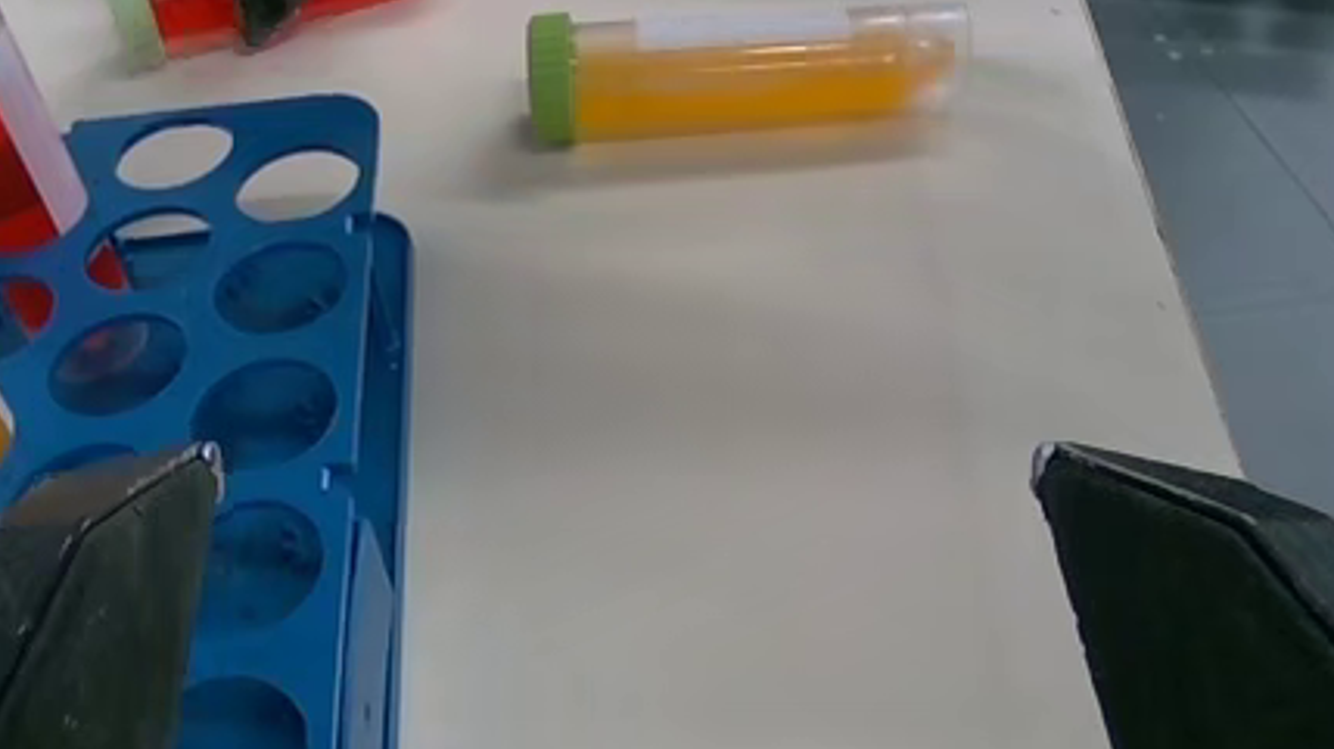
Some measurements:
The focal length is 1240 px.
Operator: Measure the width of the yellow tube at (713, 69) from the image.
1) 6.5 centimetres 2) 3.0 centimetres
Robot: 2
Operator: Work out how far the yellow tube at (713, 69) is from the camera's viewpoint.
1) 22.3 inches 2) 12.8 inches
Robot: 2
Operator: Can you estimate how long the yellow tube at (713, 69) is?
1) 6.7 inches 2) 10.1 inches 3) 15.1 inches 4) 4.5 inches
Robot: 4
